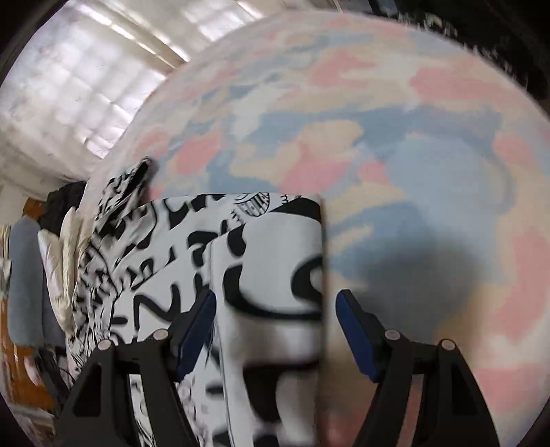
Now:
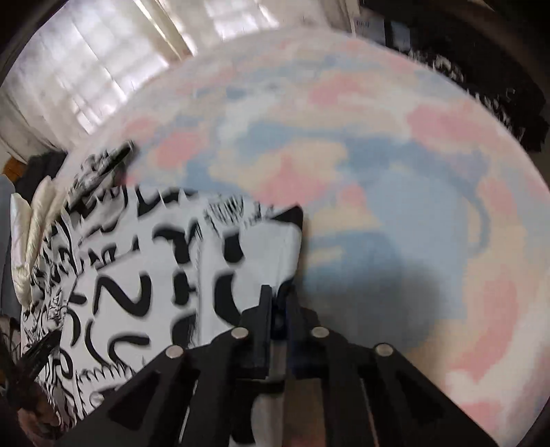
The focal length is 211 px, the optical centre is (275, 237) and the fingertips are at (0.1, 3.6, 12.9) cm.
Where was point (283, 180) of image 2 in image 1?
[304, 166]
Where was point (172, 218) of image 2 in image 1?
[203, 225]
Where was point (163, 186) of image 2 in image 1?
[189, 194]
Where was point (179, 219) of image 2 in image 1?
[211, 223]
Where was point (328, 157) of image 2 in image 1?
[343, 137]
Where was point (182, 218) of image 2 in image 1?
[213, 222]
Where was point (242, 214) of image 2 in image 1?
[268, 206]
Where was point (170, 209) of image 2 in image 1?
[200, 215]
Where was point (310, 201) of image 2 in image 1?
[333, 183]
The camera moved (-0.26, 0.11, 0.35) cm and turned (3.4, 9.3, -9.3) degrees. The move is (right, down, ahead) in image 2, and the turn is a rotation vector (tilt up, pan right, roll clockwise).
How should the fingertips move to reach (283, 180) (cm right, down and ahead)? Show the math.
Match in image 1: (304, 166)
Lens distortion: small
Corrected for the turn = (304, 166) rotated by (-3.4, -9.3, 9.3) degrees = (279, 183)
Shift in x = 279 - 283 = -4 px, too small to triangulate
Estimated depth ≈ 17.6 cm
Right of the camera ≈ 0.6 cm
Down from the camera ≈ -4.9 cm
Offset = (right, down, depth) - fingertips = (0.6, -4.9, 17.6) - (0.1, 3.6, 12.9) = (0.5, -8.5, 4.7) cm
Is that point where the fingertips would close? no
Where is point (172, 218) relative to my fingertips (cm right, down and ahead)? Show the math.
Match in image 1: (203, 225)
Lens distortion: small
Corrected for the turn = (203, 225) rotated by (-3.4, -9.3, 9.3) degrees = (165, 222)
Shift in x = 165 - 172 = -7 px, too small to triangulate
Estimated depth ≈ 18.3 cm
Right of the camera ≈ -9.8 cm
Down from the camera ≈ -1.8 cm
Offset = (right, down, depth) - fingertips = (-9.8, -1.8, 18.3) - (0.1, 3.6, 12.9) = (-9.9, -5.4, 5.4) cm
Is that point where the fingertips would close? no
